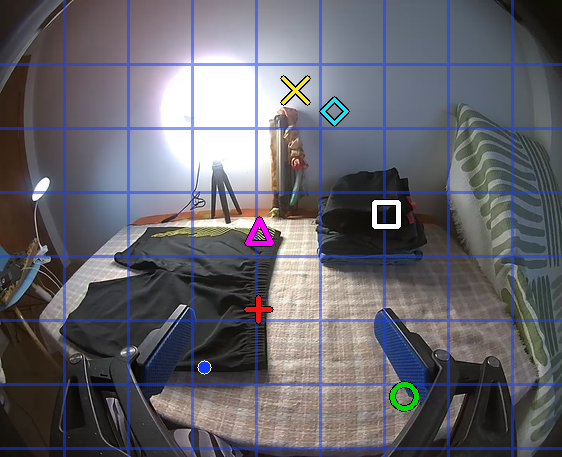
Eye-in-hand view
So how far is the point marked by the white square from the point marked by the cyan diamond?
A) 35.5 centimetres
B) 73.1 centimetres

A) 35.5 centimetres

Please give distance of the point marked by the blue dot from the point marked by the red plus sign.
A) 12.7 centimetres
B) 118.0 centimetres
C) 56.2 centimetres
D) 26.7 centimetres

A) 12.7 centimetres

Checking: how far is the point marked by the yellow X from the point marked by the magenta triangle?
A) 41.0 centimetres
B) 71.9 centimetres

A) 41.0 centimetres

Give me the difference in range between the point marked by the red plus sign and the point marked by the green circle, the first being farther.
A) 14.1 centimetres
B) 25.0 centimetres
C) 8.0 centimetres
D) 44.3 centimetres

A) 14.1 centimetres

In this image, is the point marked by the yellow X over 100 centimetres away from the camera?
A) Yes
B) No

B) No

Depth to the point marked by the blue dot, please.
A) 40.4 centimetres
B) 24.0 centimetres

B) 24.0 centimetres

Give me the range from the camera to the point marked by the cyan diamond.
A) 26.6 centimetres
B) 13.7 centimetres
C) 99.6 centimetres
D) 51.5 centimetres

D) 51.5 centimetres

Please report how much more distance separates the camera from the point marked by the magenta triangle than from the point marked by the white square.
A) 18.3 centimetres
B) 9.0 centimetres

A) 18.3 centimetres

